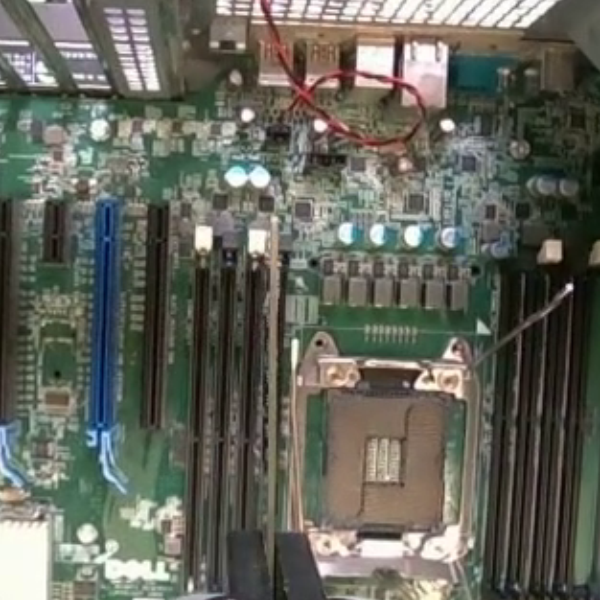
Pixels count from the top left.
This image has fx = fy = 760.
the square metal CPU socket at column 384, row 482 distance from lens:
12.2 inches
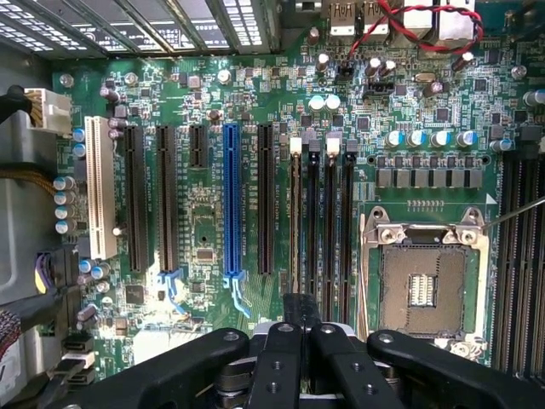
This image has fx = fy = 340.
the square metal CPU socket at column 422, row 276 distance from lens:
7.9 inches
